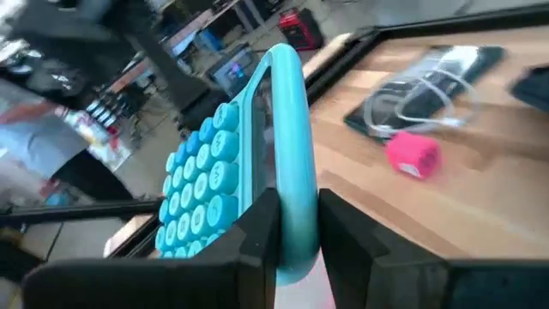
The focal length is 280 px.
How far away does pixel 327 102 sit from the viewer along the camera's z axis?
0.507 meters

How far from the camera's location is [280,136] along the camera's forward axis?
0.343 feet

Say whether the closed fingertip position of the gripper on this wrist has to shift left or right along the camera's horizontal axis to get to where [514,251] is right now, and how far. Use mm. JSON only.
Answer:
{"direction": "right", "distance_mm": 164}

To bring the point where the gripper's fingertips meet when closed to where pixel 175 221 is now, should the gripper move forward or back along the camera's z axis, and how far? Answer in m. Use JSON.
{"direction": "forward", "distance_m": 0.074}

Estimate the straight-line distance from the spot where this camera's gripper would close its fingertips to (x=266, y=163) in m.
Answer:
0.027

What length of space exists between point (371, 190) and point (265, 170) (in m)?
0.218

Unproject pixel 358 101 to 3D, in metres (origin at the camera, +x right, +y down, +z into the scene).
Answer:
(0.138, -0.084, 0.451)

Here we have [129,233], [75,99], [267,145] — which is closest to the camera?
[267,145]

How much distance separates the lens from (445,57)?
0.393m

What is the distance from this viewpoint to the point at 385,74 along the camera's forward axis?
46.3 cm

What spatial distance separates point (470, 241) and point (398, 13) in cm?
259.5

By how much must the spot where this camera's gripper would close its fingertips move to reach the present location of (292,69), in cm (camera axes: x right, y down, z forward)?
(-0.2, -5.4, 0.8)

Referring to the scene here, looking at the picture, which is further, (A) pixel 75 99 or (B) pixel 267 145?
(A) pixel 75 99

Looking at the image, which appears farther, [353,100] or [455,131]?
[353,100]

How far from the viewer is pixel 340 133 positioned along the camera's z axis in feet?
1.374

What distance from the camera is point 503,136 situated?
0.266m

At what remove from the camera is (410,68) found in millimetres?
429

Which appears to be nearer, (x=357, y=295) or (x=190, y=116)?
(x=357, y=295)

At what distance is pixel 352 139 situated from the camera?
1.285 feet

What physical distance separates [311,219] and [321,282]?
0.206 m

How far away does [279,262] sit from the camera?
0.089 meters

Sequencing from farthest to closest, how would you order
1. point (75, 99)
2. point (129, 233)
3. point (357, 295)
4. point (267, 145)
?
point (129, 233)
point (75, 99)
point (267, 145)
point (357, 295)

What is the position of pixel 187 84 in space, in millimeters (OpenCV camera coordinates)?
(-131, -106, 429)

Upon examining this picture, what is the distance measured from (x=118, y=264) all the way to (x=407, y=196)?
0.959 feet

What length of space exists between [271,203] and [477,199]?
0.768 feet

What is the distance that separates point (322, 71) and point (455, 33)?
23.5cm

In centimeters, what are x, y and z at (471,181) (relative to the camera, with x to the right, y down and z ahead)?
(18.2, 2.6, 25.3)
